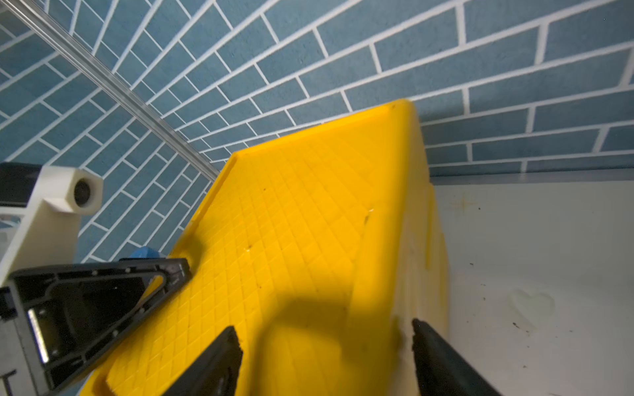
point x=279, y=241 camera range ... 0.13 m
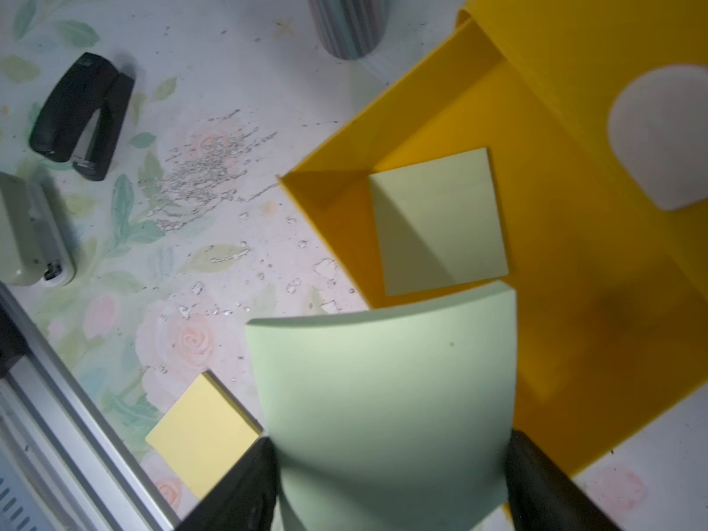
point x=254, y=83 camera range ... 0.32 m
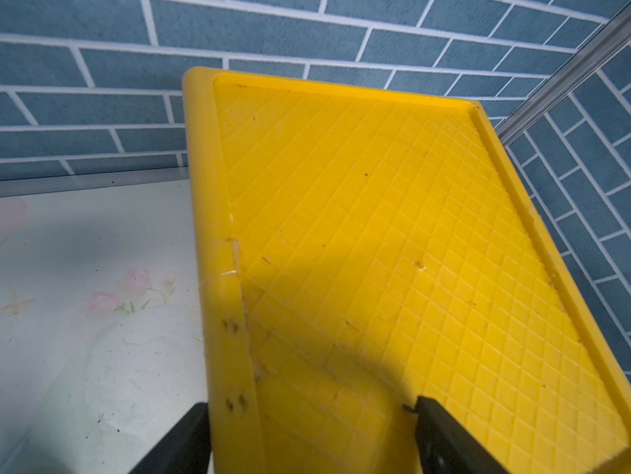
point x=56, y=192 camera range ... 0.31 m
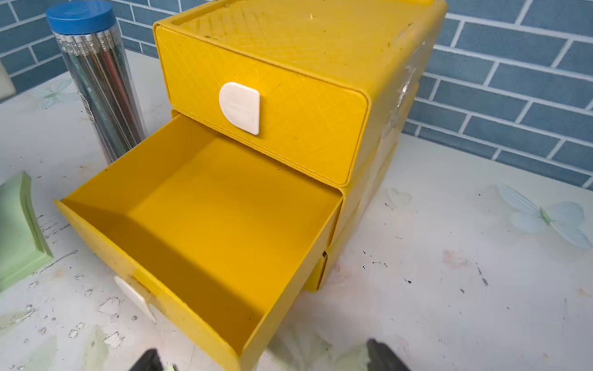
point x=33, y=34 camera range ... 0.59 m
